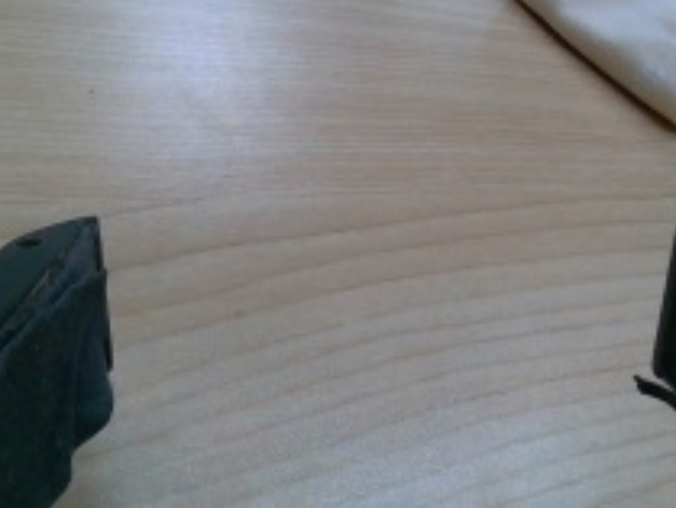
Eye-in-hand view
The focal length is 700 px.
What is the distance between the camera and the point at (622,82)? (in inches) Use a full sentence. The distance from the camera to the point at (622,82) is 9.3 inches.
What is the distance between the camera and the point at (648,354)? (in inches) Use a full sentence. The distance from the camera to the point at (648,354) is 6.4 inches.
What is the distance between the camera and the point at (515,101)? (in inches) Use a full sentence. The distance from the camera to the point at (515,101) is 8.5 inches.
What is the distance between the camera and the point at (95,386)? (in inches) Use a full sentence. The distance from the camera to the point at (95,386) is 3.6 inches.
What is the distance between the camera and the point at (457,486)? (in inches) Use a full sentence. The distance from the camera to the point at (457,486) is 5.0 inches.
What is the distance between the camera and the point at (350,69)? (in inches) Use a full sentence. The distance from the camera to the point at (350,69) is 7.9 inches.
